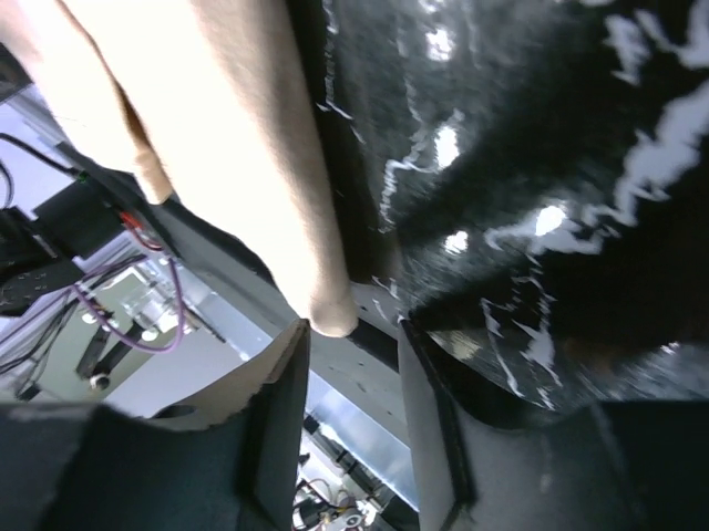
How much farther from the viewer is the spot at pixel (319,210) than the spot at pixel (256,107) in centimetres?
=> 2.3 cm.
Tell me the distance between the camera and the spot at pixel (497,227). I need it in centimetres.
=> 8.3 cm.
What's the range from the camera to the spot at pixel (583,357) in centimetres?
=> 9.4 cm.
